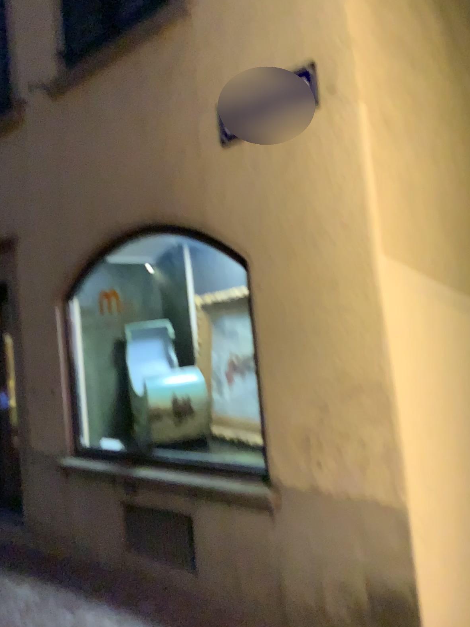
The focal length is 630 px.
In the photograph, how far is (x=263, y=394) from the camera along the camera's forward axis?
3.07m

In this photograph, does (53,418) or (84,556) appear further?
(53,418)

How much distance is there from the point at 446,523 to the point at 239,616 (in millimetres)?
1118

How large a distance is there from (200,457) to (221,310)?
1174mm

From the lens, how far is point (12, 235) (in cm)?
457

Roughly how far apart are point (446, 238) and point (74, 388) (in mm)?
2731

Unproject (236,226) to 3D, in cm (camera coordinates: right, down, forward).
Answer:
(1, -43, 314)

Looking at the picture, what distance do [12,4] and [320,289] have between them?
328 centimetres

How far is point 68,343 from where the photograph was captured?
4.53 m

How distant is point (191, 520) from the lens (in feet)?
11.7

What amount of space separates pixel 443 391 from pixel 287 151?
1429 millimetres

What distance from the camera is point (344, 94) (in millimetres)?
2641

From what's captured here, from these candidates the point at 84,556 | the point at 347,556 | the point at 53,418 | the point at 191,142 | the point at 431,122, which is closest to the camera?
the point at 347,556

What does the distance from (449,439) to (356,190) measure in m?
1.39

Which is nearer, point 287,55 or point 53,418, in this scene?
point 287,55

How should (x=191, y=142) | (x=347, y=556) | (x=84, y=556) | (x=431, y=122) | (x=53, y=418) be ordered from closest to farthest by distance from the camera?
1. (x=347, y=556)
2. (x=191, y=142)
3. (x=431, y=122)
4. (x=84, y=556)
5. (x=53, y=418)

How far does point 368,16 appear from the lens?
9.18 ft

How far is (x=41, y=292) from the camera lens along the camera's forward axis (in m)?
4.51

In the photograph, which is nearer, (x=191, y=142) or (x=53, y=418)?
(x=191, y=142)

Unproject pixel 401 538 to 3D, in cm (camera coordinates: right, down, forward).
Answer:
(66, 89, 256)

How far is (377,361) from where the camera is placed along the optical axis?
259 centimetres

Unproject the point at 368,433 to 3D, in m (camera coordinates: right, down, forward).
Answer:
(0.56, 0.50, 2.66)

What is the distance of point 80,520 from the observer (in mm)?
4367
